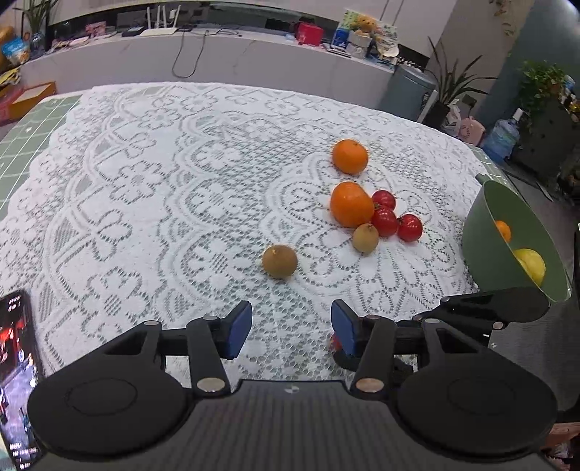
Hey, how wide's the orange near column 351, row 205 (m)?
0.040 meters
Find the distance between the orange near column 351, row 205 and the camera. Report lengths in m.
0.251 meters
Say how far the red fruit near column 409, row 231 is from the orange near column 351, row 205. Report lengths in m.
0.079 meters
